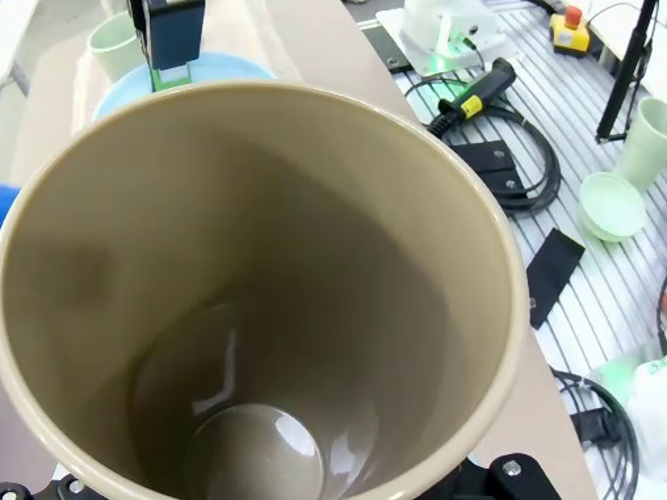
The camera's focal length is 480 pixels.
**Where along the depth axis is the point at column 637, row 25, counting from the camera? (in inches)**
18.8 in.

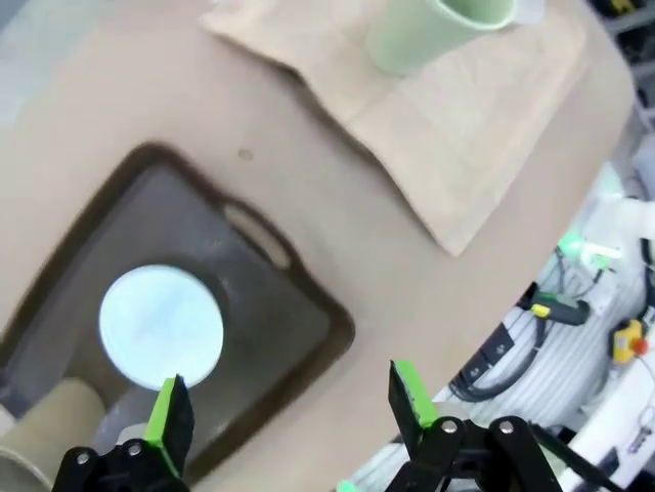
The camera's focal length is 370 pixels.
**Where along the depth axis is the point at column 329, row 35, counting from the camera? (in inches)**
13.2 in.

